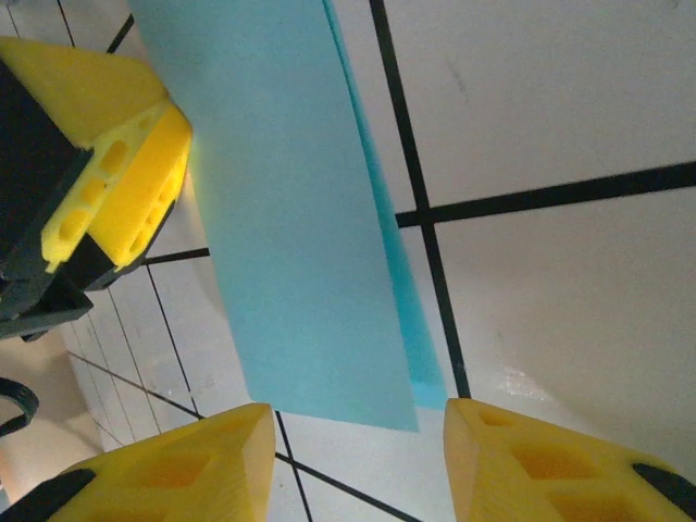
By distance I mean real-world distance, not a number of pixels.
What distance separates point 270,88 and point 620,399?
0.392 ft

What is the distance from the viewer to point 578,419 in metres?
0.09

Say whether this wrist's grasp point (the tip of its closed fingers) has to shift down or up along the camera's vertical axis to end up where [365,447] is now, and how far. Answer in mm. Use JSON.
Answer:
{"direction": "down", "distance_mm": 29}

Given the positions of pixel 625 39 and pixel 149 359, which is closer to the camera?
pixel 625 39

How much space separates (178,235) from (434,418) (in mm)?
147

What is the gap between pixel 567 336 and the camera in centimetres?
8.8

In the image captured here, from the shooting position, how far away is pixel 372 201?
11.4 cm

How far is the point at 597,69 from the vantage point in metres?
0.07

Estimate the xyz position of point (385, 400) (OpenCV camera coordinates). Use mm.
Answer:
(12, 42, 134)

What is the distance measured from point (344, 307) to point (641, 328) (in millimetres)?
79

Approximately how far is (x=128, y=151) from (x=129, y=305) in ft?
0.65

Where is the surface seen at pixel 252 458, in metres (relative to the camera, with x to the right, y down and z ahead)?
(-0.017, 0.035, 0.077)

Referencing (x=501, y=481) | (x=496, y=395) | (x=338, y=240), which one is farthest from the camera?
(x=338, y=240)

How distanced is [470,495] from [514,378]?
33mm

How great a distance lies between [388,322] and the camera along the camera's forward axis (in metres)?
0.12

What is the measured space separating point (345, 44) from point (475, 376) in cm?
8.8

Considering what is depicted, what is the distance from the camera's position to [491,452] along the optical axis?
6.7cm

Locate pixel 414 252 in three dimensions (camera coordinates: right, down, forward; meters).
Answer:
(0.017, -0.003, 0.109)

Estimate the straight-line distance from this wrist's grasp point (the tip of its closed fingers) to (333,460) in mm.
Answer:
85

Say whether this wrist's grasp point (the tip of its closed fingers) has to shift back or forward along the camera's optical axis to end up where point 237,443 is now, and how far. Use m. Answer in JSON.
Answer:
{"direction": "back", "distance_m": 0.021}

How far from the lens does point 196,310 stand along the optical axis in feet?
0.71

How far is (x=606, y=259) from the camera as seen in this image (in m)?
0.08

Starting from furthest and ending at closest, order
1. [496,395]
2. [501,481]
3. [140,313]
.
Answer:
1. [140,313]
2. [496,395]
3. [501,481]

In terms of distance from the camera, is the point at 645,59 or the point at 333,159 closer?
the point at 645,59

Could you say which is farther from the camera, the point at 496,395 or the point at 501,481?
the point at 496,395

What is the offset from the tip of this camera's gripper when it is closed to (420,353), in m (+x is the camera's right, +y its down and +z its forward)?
(0.018, -0.010, 0.025)

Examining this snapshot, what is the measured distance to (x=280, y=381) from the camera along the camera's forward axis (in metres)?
0.18
